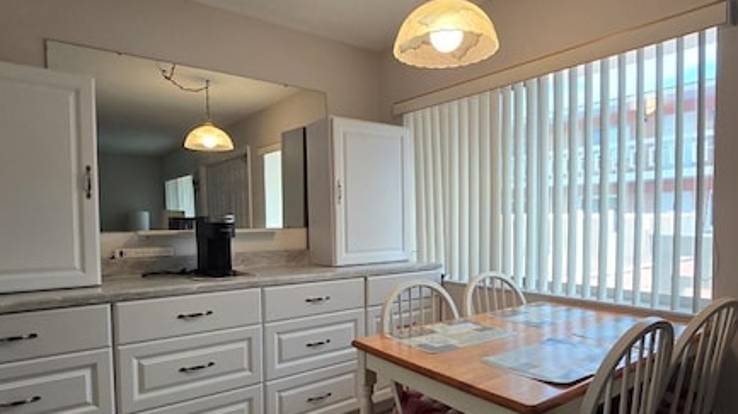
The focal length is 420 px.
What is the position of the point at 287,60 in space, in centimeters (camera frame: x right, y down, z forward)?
(-53, -96, 292)

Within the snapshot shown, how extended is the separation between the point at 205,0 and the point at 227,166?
945mm

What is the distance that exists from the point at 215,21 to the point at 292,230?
1.35 metres

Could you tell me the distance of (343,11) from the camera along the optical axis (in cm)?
274

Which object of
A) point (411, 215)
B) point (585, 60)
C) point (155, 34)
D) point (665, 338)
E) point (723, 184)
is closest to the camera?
point (665, 338)

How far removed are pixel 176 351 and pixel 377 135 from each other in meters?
1.74

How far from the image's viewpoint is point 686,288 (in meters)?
1.76

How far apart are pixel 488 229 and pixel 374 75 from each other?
60.2 inches

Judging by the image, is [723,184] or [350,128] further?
[350,128]

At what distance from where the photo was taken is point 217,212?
2.59m

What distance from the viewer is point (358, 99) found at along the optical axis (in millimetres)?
3262

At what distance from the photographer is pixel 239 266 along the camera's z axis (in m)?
2.63

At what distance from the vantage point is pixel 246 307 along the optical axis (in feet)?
6.79

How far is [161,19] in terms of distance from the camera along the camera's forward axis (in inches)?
96.8

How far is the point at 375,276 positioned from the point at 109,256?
1.43 metres

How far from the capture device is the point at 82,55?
2.24 m

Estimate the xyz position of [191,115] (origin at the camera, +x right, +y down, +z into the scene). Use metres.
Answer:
(-1.03, -0.53, 2.58)

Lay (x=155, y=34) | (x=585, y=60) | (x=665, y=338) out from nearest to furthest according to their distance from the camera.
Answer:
(x=665, y=338) → (x=585, y=60) → (x=155, y=34)

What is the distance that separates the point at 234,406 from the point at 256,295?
1.76ft

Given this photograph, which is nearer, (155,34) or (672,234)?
(672,234)

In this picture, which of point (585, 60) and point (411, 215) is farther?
point (411, 215)

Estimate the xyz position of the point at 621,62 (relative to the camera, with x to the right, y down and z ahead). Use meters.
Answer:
(1.18, -0.67, 1.98)

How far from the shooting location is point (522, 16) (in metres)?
2.42
